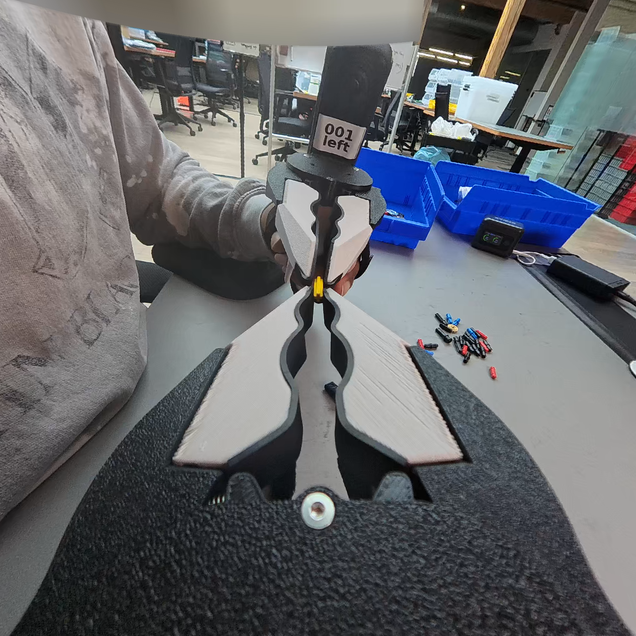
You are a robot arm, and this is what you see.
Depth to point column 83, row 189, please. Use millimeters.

About 220 mm from the camera.

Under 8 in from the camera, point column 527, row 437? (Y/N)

N

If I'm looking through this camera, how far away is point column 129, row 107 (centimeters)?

I'd estimate 30.7 cm.

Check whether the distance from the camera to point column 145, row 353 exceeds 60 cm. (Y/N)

N

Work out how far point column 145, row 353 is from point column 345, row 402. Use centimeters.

Best guess: 24.5 cm.

